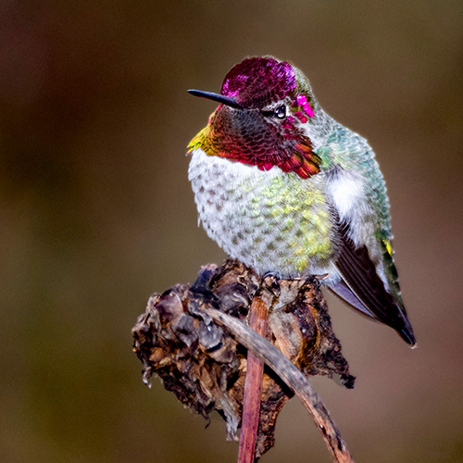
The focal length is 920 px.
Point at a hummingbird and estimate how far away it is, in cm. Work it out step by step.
Position in the image: (295, 189)
Edges: (223, 81), (412, 344)
Size in pixels = sqrt((412 - 223)^2 + (344 - 81)^2) = 324 px
True size: about 7.5 cm
Distance from the camera = focal length * true size / size in pixels = 920 * 7.5 / 324 = 21.3 cm
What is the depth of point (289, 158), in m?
0.209
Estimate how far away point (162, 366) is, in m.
0.161
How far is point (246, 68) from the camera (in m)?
0.197
